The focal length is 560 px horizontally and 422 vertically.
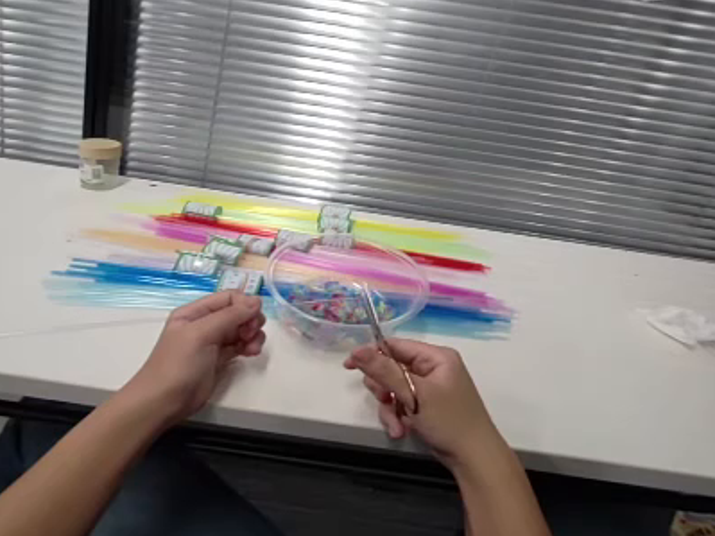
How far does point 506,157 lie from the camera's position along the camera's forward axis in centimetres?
86.6

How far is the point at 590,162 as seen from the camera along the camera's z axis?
867mm

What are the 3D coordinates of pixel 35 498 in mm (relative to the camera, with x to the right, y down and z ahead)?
(-174, 160, 341)

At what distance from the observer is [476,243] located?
2.447ft

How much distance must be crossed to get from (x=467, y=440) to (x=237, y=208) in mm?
470

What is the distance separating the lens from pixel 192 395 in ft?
1.288

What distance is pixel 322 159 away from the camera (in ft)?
2.942

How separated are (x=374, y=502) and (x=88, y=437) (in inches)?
39.24

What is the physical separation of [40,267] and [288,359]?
27.3 centimetres

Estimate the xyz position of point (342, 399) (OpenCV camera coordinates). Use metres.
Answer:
(-0.012, 0.125, 0.454)

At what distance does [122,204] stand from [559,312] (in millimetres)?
533

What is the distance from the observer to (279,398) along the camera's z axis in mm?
445

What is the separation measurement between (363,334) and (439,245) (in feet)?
0.892

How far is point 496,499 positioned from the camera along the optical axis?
0.371 meters

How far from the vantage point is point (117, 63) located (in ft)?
2.530

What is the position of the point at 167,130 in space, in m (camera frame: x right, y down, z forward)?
(-0.317, -0.301, 0.889)

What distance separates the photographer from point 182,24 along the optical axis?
774 millimetres

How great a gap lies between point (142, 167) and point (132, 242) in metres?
0.399
